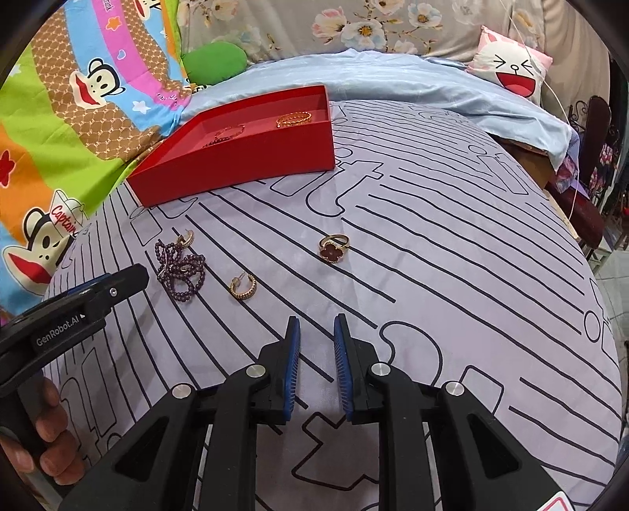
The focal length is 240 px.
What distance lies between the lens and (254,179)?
0.23m

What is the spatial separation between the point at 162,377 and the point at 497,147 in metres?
0.44

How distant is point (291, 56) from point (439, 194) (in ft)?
4.24

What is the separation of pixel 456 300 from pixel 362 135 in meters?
0.24

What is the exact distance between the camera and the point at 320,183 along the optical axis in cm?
21.1

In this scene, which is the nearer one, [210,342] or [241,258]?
[210,342]

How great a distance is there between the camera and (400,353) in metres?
0.11

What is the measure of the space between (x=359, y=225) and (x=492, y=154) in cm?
22.7

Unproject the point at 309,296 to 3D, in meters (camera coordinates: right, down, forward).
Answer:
(-0.004, 0.019, 0.143)

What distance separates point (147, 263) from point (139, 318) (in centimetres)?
5.9

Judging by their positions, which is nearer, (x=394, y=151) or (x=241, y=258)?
(x=241, y=258)

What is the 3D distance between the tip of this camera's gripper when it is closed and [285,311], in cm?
2.3

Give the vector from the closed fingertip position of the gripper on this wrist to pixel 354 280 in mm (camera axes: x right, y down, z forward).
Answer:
(22, -27, 16)

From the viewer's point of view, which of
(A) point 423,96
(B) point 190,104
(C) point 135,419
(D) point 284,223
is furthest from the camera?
(B) point 190,104

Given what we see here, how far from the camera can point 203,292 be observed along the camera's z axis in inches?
6.12

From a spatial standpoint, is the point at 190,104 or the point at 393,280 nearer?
the point at 393,280

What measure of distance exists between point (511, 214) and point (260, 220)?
8.58 inches

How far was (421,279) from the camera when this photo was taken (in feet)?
0.45

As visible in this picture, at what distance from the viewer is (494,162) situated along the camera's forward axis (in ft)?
0.69

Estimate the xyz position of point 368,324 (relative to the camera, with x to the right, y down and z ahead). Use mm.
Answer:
(28, 32, 126)

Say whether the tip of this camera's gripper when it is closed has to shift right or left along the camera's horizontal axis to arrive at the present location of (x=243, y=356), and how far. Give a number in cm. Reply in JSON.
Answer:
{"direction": "left", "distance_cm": 4.1}

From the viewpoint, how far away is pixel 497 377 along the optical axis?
91 millimetres

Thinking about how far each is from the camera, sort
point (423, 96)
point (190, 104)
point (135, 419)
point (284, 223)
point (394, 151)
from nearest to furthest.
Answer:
point (135, 419), point (284, 223), point (394, 151), point (423, 96), point (190, 104)

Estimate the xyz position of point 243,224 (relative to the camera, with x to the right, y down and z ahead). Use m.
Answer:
(-0.060, -0.033, 0.193)

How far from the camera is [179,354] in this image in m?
0.13

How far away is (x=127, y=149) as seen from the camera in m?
0.38

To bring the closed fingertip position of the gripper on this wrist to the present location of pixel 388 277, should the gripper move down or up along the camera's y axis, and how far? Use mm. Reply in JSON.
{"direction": "up", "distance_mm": 29}
